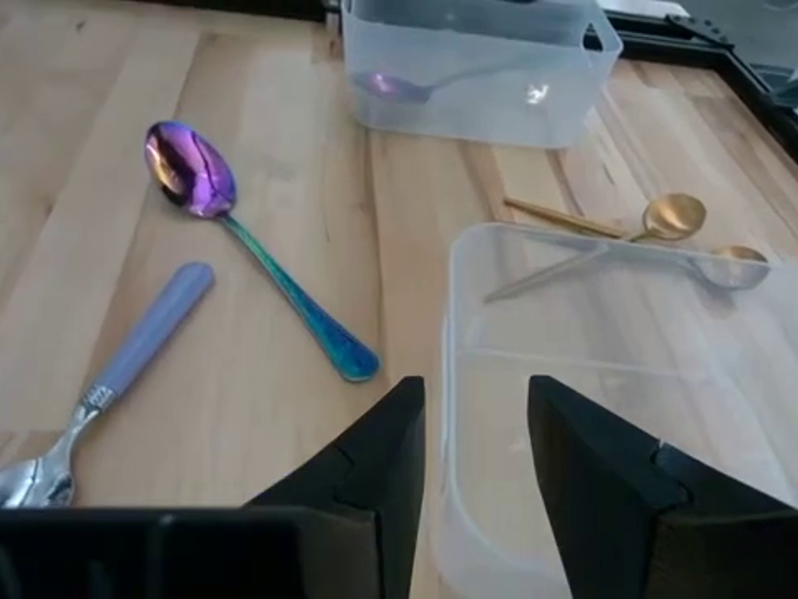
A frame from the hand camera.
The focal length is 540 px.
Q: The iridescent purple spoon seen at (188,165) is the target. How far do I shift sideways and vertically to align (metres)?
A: left by 0.151 meters, then up by 0.021 meters
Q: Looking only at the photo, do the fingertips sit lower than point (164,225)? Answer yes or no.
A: yes
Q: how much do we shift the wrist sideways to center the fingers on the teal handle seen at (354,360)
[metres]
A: left by 0.049 meters
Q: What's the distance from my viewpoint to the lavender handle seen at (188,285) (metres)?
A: 0.277 meters
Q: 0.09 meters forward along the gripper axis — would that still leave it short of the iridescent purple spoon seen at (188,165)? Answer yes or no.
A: yes
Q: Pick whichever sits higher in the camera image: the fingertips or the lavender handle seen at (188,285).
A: the lavender handle seen at (188,285)
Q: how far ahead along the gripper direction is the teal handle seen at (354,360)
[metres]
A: 0.144 meters
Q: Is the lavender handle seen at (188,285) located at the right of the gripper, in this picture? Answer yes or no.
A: no
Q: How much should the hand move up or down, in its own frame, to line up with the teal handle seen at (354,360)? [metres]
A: down by 0.065 meters
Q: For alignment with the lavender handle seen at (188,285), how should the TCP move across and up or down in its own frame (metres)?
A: left by 0.137 meters, then down by 0.033 meters
